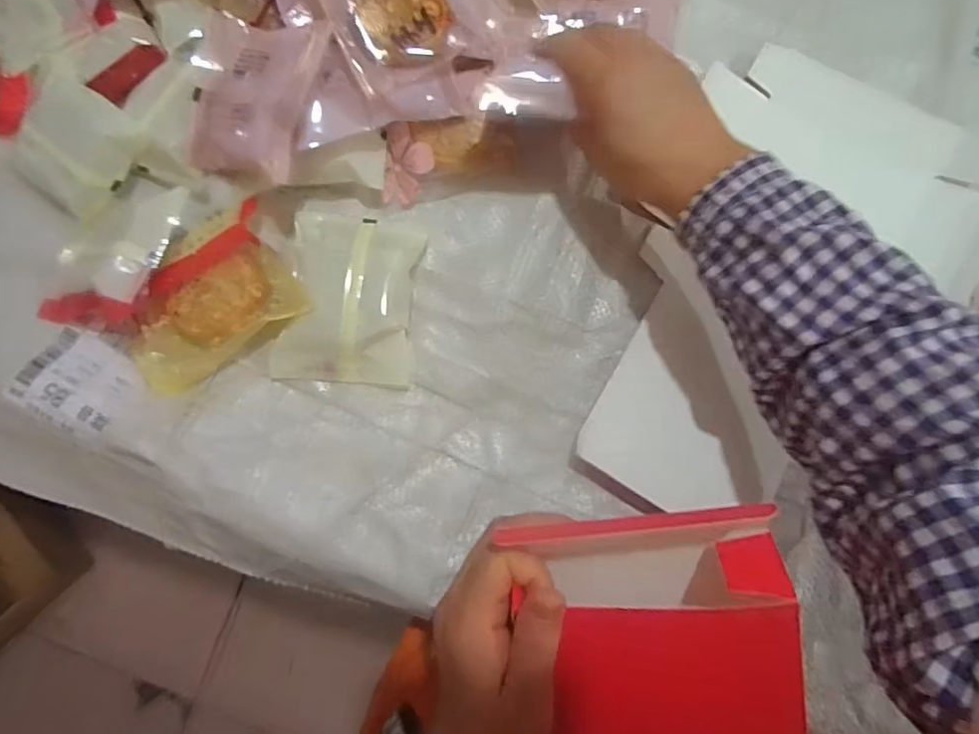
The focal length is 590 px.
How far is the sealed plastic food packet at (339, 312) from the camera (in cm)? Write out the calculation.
Edge pixels: (355, 212), (336, 383)
Real size ≈ 11.9 cm
Apparent size = sqrt((355 - 336)^2 + (383 - 212)^2) = 172 px
Depth = focal length * real size / apparent size = 590 * 11.9 / 172 = 40.8 cm
